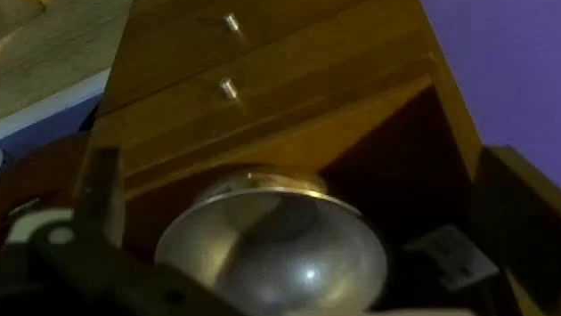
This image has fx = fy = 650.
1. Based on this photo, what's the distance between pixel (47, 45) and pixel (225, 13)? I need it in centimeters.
114
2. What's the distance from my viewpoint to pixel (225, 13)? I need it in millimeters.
757
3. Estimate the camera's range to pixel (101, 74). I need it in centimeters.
179
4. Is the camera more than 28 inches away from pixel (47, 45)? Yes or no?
Yes.
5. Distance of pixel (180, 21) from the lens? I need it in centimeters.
80
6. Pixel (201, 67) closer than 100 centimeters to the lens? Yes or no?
Yes.
